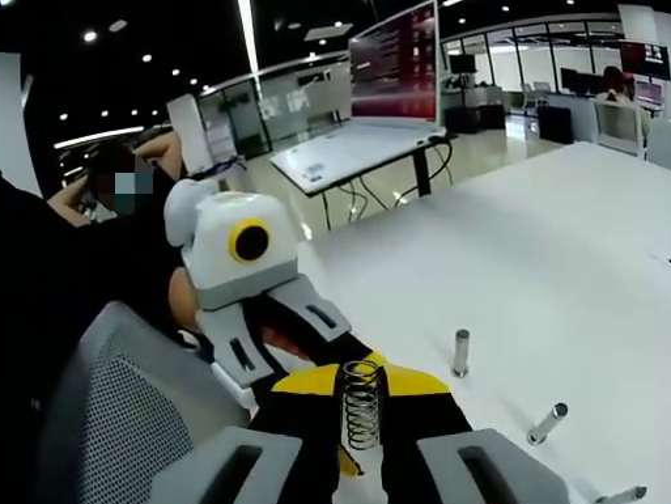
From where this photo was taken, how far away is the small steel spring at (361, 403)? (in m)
0.112 meters.
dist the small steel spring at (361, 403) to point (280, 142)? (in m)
5.717 meters.
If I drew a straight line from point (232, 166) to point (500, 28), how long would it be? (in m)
5.687 meters.
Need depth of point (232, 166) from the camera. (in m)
1.908 meters.
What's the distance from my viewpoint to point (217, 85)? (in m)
4.615 meters.
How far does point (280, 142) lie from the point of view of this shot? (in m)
5.229 meters.
